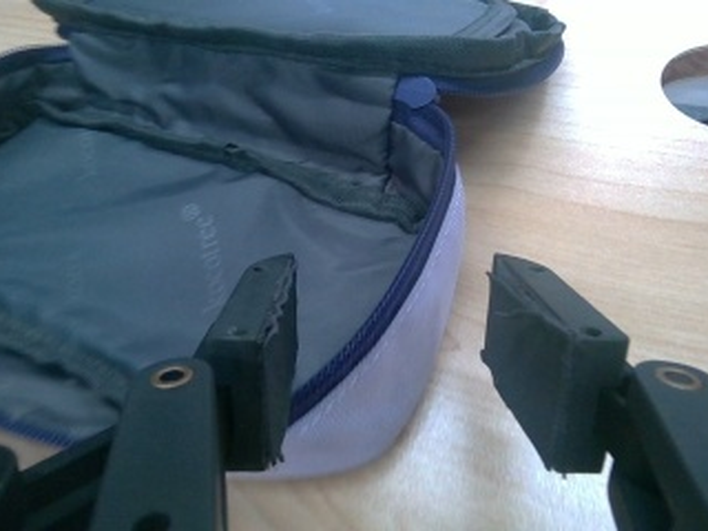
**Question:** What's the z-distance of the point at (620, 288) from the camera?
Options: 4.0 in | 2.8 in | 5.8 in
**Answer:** 5.8 in

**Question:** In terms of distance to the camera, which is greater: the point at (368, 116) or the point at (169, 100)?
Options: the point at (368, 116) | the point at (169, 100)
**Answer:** the point at (169, 100)

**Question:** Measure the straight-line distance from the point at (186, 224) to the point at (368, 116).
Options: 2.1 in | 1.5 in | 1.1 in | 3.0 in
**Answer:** 3.0 in

